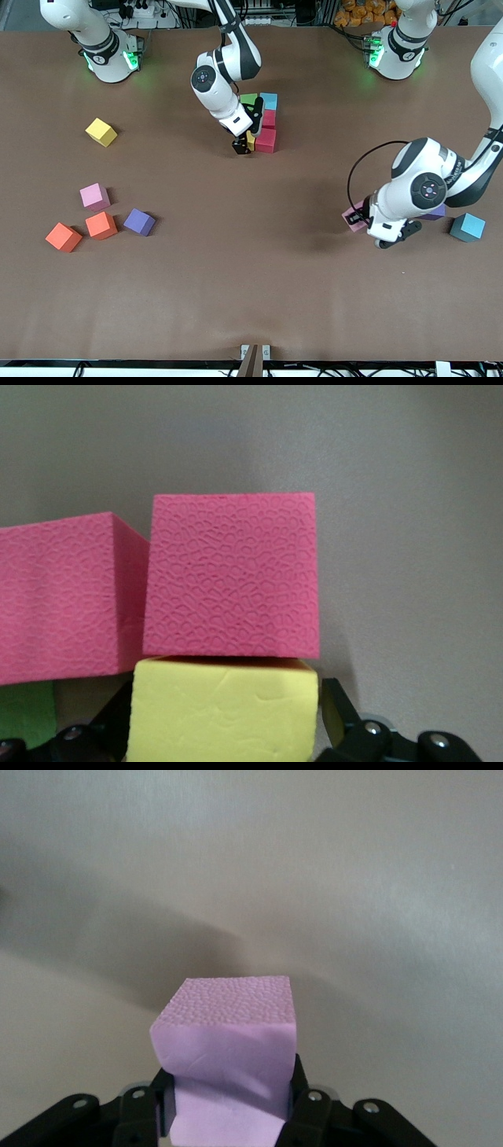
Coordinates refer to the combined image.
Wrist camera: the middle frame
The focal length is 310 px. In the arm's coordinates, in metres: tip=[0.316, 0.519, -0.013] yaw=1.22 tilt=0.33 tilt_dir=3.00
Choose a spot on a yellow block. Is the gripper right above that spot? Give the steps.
Yellow block: pixel (224, 710)
Where the gripper would land: (233, 685)
Gap right in the image: about 0.006 m (measured parallel to the ground, though from here the point appears left of the landing spot)
Gap up in the image: about 0.002 m
Image right, in the arm's axes = (cos(yaw), sin(yaw)) = (cos(1.22), sin(1.22)) = (0.344, 0.939)
Image up, in the arm's axes = (-sin(yaw), cos(yaw)) = (-0.939, 0.344)
Move = gap right * image right + gap up * image up = 0.006 * (0.344, 0.939) + 0.002 * (-0.939, 0.344) = (0.000, 0.006) m
Target = tip + move = (0.316, 0.519) + (0.000, 0.006) = (0.316, 0.525) m
Length of the move = sqrt(0.000^2 + 0.006^2) = 0.006 m
Lined up (within 0.02 m)? 0.006 < 0.02, so yes
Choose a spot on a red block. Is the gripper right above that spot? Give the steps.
Red block: pixel (232, 573)
Where the gripper would land: (233, 685)
Gap right in the image: about 0.008 m
Gap up in the image: about 0.047 m
Image right, in the arm's axes = (cos(yaw), sin(yaw)) = (cos(1.22), sin(1.22)) = (0.344, 0.939)
Image up, in the arm's axes = (-sin(yaw), cos(yaw)) = (-0.939, 0.344)
Move = gap right * image right + gap up * image up = 0.008 * (0.344, 0.939) + 0.047 * (-0.939, 0.344) = (-0.041, 0.024) m
Target = tip + move = (0.316, 0.519) + (-0.041, 0.024) = (0.275, 0.543) m
Length of the move = sqrt((-0.041)^2 + 0.024^2) = 0.048 m
Lined up (within 0.02 m)? 0.048 >= 0.02, so no
